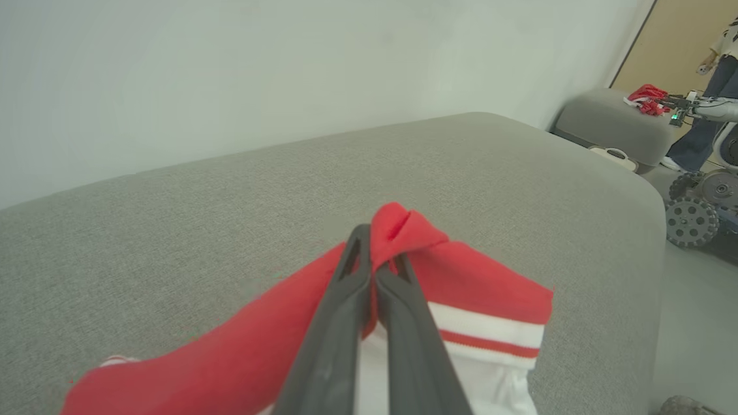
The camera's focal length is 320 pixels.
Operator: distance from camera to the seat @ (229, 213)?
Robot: Approximately 10.8 inches
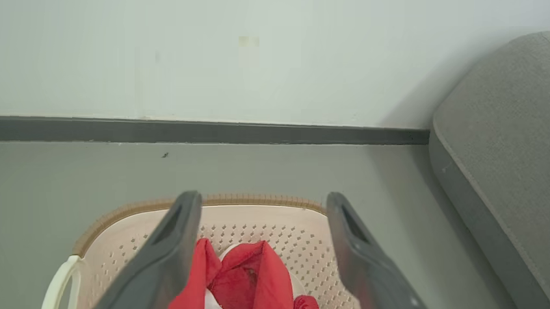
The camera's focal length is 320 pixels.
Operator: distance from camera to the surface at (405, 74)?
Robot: Approximately 23.8 inches
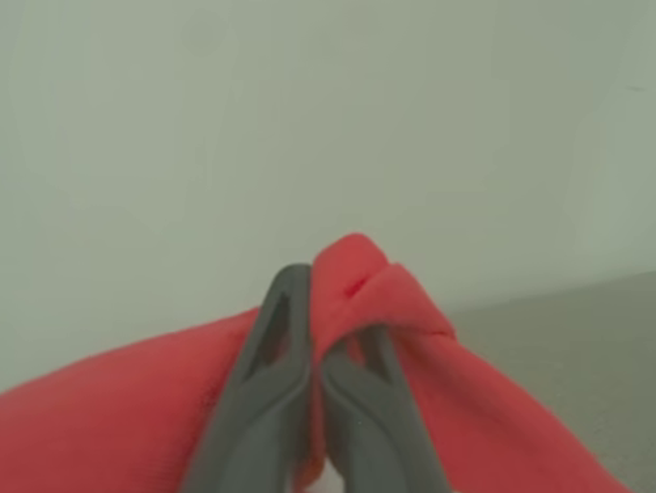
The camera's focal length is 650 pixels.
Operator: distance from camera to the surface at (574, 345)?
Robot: Approximately 23.7 inches
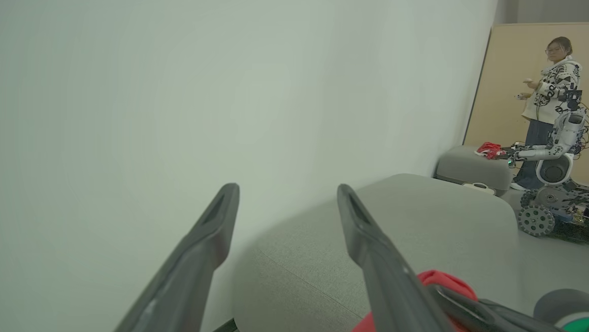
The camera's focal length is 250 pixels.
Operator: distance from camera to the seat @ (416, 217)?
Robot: Approximately 28.7 inches
